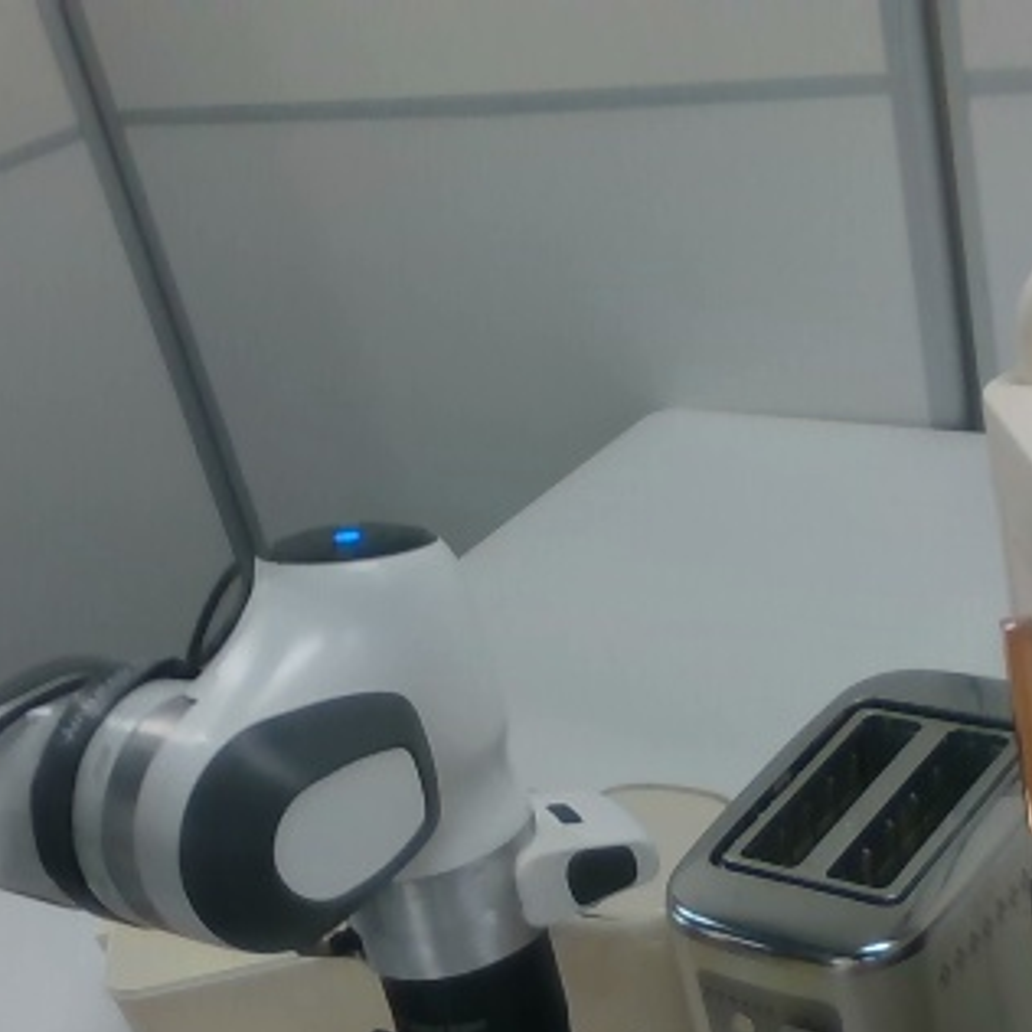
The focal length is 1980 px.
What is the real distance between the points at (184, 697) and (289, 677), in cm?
4.2
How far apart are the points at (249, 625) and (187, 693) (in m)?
0.034
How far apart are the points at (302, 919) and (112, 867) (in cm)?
7.2
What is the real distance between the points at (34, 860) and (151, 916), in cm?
6.3
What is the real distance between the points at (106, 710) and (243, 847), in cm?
9.1
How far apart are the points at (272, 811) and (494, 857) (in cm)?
12.4
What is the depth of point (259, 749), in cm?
69.3
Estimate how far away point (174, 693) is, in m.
0.730
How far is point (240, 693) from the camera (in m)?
0.708
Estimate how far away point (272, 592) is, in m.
0.733
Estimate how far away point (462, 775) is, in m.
0.770
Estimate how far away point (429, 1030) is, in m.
0.822
